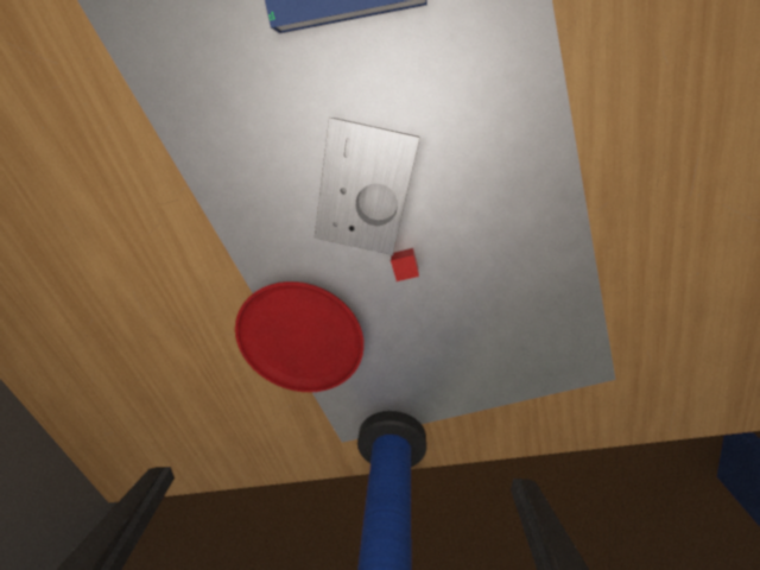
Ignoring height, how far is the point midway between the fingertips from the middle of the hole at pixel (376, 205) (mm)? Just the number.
28
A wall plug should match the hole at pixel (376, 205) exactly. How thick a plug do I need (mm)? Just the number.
38
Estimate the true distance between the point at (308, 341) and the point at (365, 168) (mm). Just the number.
210
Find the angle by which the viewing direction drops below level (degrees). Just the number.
64
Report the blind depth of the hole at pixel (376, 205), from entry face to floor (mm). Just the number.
22
